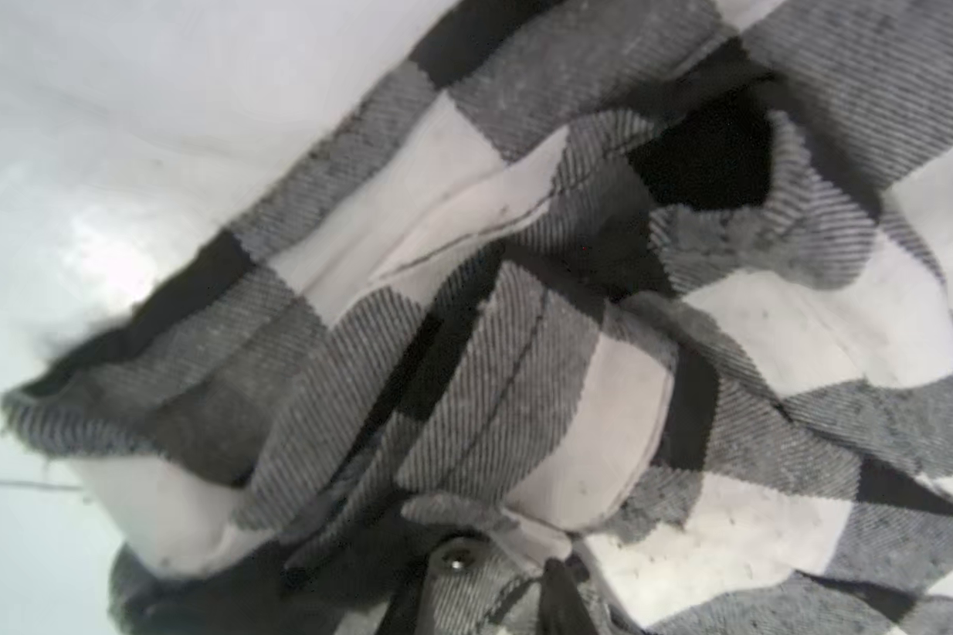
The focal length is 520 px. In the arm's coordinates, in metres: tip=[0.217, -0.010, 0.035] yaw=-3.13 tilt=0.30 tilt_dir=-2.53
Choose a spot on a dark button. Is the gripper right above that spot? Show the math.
Dark button: pixel (457, 555)
Spot straight below the gripper: (488, 592)
Offset right in the picture ≈ -0.006 m
Offset up in the picture ≈ 0.010 m
Picture right, in the arm's axes = (cos(yaw), sin(yaw)) = (cos(-3.13), sin(-3.13)) = (-1.000, -0.012)
Picture up, in the arm's axes = (-sin(yaw), cos(yaw)) = (0.012, -1.000)
Move = offset right × picture right + offset up × picture up = -0.006 × (-1.000, -0.012) + 0.010 × (0.012, -1.000) = (0.006, -0.010) m
Target = tip + move = (0.217, -0.010) + (0.006, -0.010) = (0.223, -0.020) m
Distance to move = √(0.006² + (-0.010)²) = 0.012 m
Lined up (within 0.02 m)? 0.012 < 0.02, so yes
